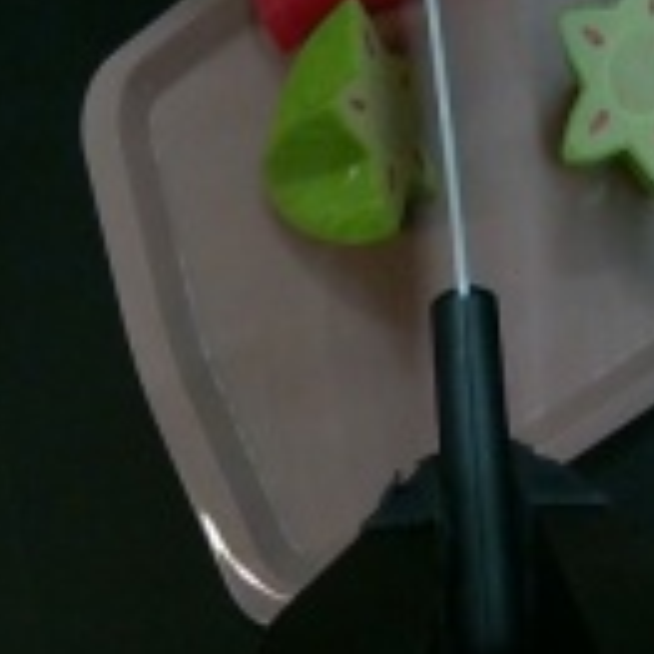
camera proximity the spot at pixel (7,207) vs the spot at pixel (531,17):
The spot at pixel (531,17)
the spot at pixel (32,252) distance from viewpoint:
285 mm
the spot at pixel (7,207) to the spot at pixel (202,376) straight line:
86 mm
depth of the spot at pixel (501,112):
247 mm
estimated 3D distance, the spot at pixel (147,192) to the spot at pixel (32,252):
47 mm
